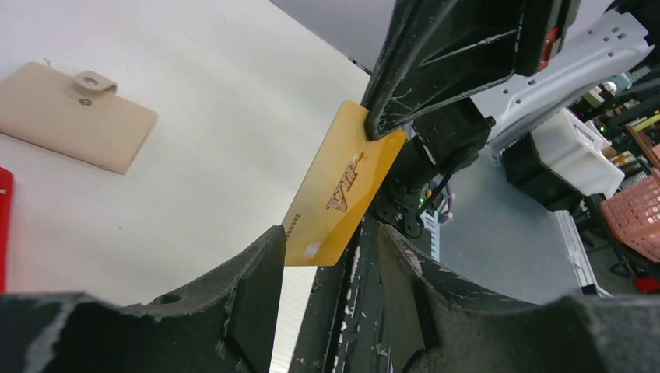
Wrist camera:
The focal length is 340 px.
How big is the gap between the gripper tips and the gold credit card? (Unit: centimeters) 3.6 centimetres
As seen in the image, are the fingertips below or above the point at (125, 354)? above
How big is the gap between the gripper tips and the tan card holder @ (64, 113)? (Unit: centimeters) 26.6 centimetres
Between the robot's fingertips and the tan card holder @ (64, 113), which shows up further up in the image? the tan card holder @ (64, 113)
